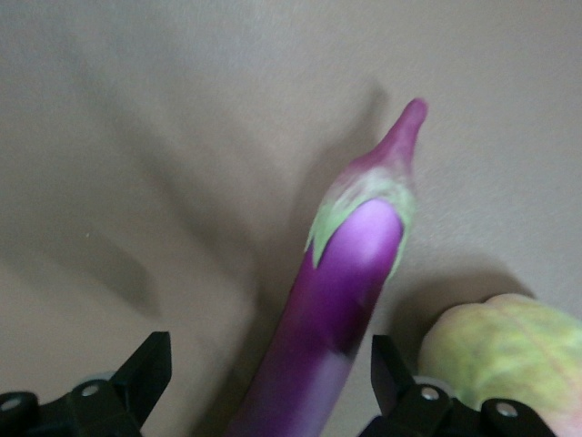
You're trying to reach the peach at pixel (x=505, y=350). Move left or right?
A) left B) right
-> B)
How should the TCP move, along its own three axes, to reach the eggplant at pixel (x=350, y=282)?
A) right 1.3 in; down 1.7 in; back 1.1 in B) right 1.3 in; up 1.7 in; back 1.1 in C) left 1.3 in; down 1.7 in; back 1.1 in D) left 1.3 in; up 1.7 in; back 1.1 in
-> B)
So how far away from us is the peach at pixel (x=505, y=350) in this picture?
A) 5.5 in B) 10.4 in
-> A)
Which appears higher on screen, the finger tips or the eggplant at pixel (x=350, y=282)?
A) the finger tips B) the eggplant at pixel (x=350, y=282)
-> B)
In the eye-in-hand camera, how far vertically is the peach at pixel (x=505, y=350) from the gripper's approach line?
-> up 0.5 in
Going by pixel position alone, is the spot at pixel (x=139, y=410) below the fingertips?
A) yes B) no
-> A)
